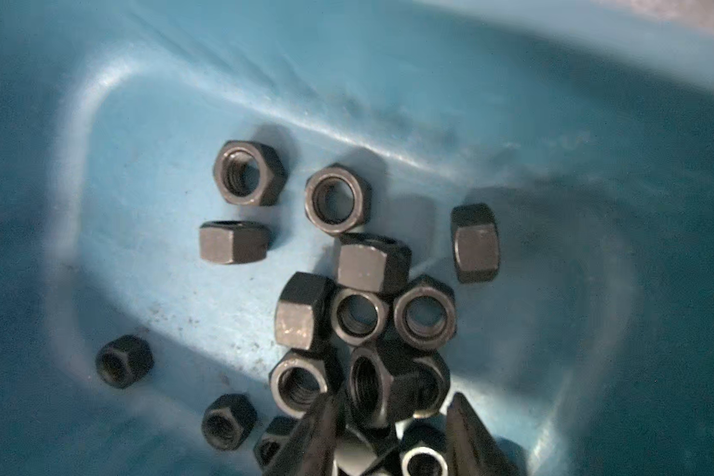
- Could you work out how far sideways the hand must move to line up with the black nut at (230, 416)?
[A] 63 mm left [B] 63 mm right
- A
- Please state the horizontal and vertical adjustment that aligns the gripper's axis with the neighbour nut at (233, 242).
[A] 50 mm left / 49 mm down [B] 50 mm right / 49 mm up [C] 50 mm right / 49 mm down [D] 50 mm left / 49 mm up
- D
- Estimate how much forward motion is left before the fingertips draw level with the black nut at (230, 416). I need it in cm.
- 1.2 cm.
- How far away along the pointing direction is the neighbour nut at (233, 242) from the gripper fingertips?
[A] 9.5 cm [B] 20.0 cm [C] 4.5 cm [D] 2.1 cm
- D
